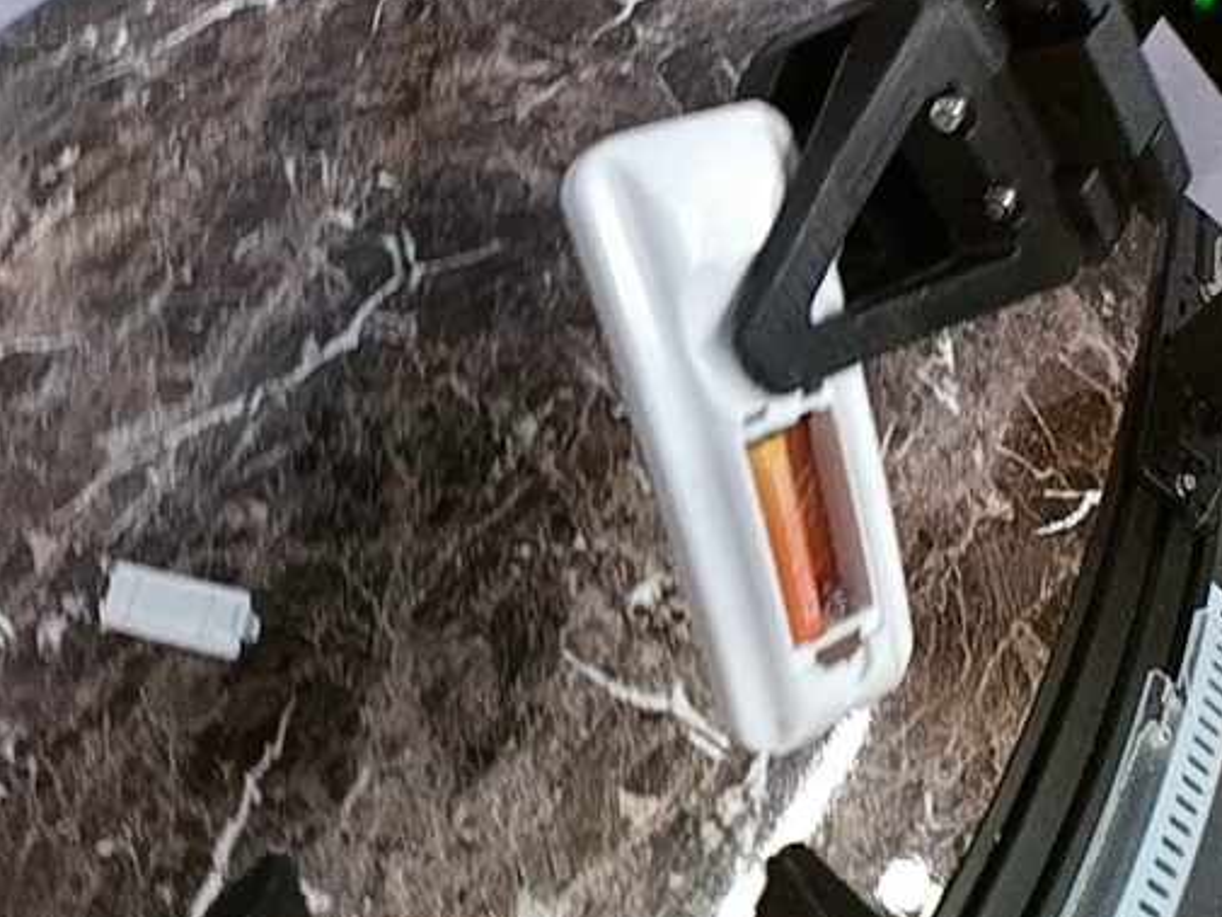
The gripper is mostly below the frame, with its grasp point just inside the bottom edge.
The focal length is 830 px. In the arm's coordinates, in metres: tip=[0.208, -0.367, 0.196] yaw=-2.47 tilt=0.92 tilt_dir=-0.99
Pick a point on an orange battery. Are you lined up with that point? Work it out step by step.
Orange battery: pixel (782, 504)
Going straight down, the gripper lands at: (469, 874)
Offset right in the picture ≈ 0.052 m
Offset up in the picture ≈ 0.069 m
Picture right, in the arm's axes = (cos(yaw), sin(yaw)) = (cos(-2.47), sin(-2.47)) = (-0.783, -0.622)
Picture up, in the arm's axes = (-sin(yaw), cos(yaw)) = (0.622, -0.783)
Move = offset right * picture right + offset up * picture up = 0.052 * (-0.783, -0.622) + 0.069 * (0.622, -0.783) = (0.002, -0.086) m
Goal = tip + move = (0.208, -0.367) + (0.002, -0.086) = (0.210, -0.453) m
Length of the move = sqrt(0.002^2 + (-0.086)^2) = 0.086 m
Lined up (within 0.02 m)? 0.086 >= 0.02, so no
